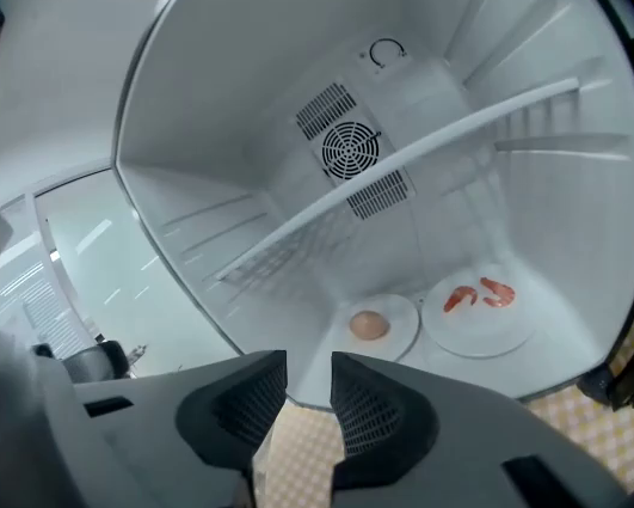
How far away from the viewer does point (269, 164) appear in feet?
0.97

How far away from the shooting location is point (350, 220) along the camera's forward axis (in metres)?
0.29

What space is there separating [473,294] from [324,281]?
256mm

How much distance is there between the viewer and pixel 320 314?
0.33 m

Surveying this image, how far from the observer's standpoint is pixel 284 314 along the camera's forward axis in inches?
10.46

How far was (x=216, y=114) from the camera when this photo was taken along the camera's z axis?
18.2 centimetres

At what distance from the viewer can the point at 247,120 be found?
0.747 feet

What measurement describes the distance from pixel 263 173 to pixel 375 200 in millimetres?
201

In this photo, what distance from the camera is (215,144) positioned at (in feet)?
0.76

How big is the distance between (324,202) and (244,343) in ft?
0.63

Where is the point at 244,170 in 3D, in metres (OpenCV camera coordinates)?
(-0.132, -0.156, 0.304)

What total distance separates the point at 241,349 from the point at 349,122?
333mm

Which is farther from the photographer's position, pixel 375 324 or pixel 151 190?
pixel 375 324

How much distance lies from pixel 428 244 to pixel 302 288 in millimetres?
223

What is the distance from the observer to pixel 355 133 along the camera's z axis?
0.23 metres

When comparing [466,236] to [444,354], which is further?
[466,236]

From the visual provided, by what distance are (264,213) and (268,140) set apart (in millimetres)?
127

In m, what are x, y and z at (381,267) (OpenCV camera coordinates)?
(0.114, 0.022, 0.308)

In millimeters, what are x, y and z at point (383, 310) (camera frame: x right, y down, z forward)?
(113, 93, 284)

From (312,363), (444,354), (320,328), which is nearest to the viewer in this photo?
(444,354)

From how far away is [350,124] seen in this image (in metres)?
0.22

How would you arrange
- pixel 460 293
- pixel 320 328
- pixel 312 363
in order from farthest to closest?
pixel 320 328, pixel 312 363, pixel 460 293
